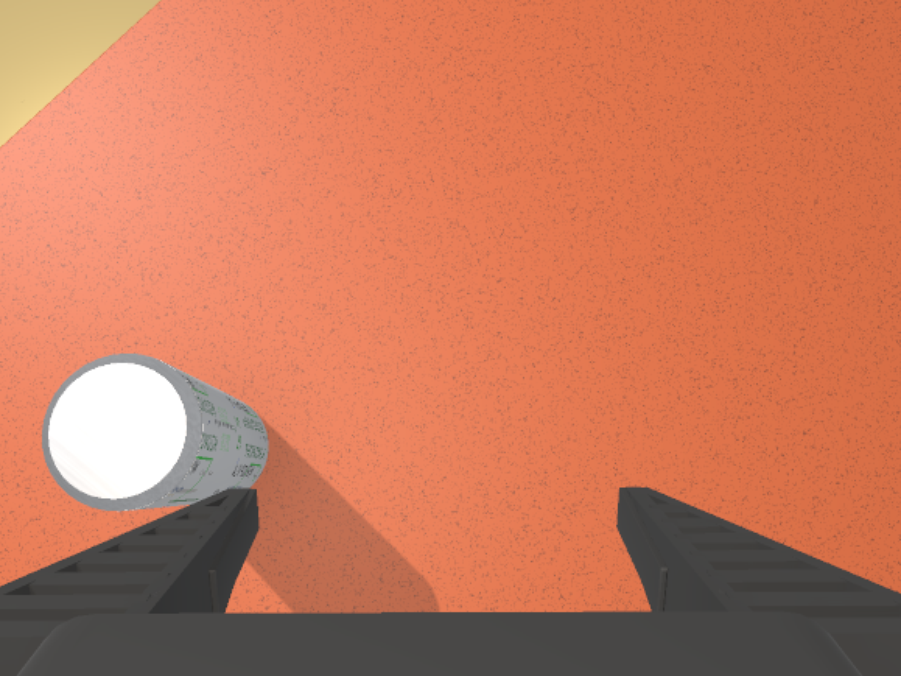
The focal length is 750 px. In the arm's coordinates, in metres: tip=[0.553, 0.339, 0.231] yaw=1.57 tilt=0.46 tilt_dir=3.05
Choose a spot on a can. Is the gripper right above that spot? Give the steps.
Can: at (148, 436)
Going straight down, the gripper lands at: (419, 494)
Offset right in the picture: about -0.092 m
Offset up in the picture: about 0.021 m
Picture right, in the arm's axes = (cos(yaw), sin(yaw)) = (cos(1.57), sin(1.57)) = (0.001, 1.000)
Picture up, in the arm's axes = (-sin(yaw), cos(yaw)) = (-1.000, 0.001)
Move = offset right * picture right + offset up * picture up = -0.092 * (0.001, 1.000) + 0.021 * (-1.000, 0.001) = (-0.021, -0.092) m
New position = tip + move = (0.553, 0.339) + (-0.021, -0.092) = (0.532, 0.247) m
Length of the move = sqrt((-0.021)^2 + (-0.092)^2) = 0.094 m
Lined up (within 0.02 m)? 0.094 >= 0.02, so no
